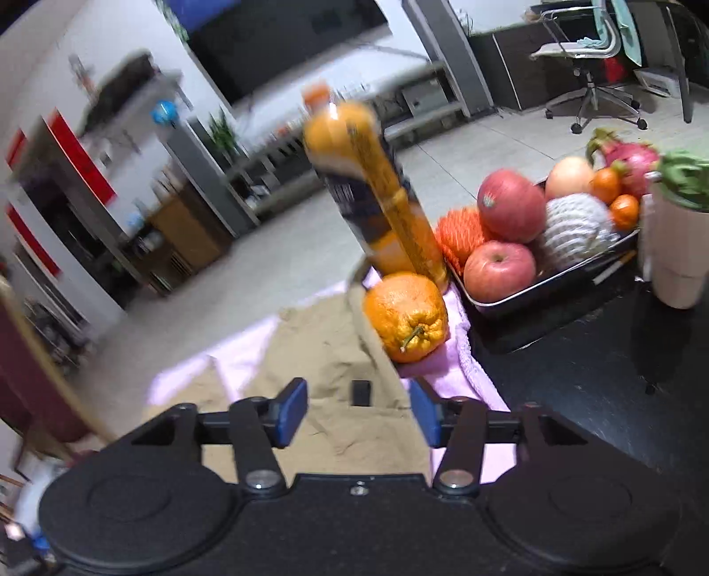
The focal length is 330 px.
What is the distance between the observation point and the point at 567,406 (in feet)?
0.817

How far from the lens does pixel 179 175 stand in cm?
204.5

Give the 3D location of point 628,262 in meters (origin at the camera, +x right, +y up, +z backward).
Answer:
(0.327, 0.052, -0.302)

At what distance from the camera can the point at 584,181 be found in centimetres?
30.8

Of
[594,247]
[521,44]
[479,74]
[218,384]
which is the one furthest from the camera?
[479,74]

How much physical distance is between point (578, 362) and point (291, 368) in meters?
0.341

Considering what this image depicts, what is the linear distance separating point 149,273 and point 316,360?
2.563 meters

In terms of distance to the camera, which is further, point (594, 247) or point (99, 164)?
point (99, 164)

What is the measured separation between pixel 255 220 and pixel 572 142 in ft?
6.941

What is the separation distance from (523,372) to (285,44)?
7.727 ft

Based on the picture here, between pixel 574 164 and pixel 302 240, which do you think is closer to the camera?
pixel 574 164

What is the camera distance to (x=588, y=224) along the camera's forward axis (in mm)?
280

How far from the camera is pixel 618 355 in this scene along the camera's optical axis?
0.817 feet

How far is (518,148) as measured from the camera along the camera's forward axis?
1.412 metres

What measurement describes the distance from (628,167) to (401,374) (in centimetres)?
36.6

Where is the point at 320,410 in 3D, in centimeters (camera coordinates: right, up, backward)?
(-4.3, -11.7, -35.5)

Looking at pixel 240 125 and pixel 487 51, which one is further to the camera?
pixel 240 125

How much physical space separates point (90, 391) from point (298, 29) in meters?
3.333

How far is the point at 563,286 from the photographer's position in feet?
1.024

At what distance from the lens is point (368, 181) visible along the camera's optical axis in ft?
1.036

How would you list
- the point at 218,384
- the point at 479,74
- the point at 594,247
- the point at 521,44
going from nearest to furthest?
the point at 594,247 → the point at 218,384 → the point at 521,44 → the point at 479,74

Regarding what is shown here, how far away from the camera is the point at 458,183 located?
55.81 inches

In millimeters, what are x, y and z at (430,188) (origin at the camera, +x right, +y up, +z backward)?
(345, 564, -1513)
